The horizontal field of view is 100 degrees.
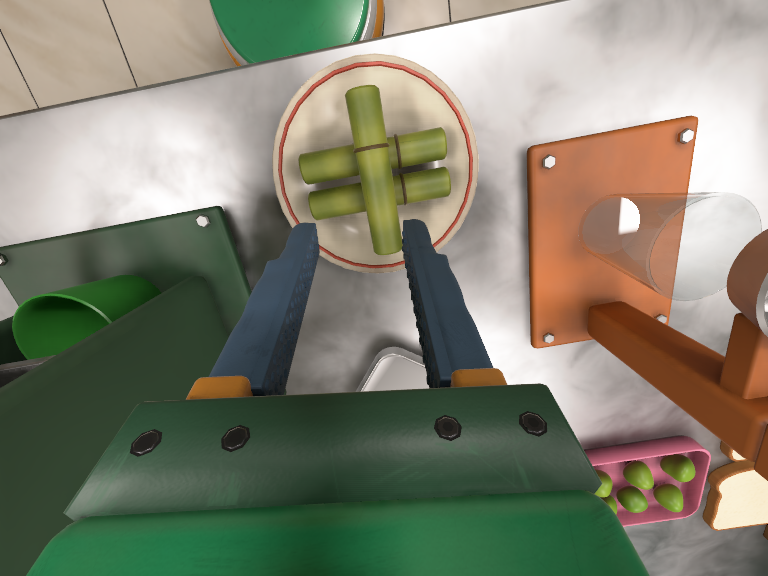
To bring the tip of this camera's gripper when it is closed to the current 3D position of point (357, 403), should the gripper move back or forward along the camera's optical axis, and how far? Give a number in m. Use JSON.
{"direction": "back", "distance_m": 0.104}

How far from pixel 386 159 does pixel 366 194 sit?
28 mm

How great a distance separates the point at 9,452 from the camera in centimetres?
13.5

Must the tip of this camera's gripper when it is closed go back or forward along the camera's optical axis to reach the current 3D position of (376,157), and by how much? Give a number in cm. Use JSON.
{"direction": "forward", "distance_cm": 6.0}

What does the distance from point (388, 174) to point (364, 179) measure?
18 millimetres

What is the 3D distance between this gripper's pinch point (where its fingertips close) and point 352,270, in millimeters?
151

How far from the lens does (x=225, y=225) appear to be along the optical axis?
0.948 ft

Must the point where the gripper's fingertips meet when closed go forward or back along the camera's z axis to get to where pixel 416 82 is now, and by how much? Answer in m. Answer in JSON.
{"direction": "forward", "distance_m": 0.082}

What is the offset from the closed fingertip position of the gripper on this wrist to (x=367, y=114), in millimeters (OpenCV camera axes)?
(1, -89, 50)

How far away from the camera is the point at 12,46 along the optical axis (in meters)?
0.885

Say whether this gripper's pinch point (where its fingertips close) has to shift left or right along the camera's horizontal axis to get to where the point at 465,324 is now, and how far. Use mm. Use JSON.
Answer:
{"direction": "right", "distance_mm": 36}

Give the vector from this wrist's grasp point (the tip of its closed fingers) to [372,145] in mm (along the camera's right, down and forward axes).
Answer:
(4, -71, 56)

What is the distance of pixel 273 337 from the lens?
92mm

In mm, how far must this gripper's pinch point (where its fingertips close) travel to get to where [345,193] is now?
107

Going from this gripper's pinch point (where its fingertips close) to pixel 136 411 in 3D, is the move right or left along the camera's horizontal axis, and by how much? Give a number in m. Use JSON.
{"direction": "left", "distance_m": 0.034}

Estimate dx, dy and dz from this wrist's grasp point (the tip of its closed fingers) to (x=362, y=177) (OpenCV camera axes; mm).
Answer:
(-4, -54, 69)

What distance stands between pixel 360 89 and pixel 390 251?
110 millimetres

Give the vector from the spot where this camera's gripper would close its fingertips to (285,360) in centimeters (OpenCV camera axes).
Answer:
(-1.7, 4.8, -6.9)

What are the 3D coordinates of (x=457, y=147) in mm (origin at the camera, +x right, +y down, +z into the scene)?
(61, -116, 266)

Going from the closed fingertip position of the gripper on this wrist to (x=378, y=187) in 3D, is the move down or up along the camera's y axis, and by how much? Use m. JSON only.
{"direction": "up", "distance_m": 0.046}
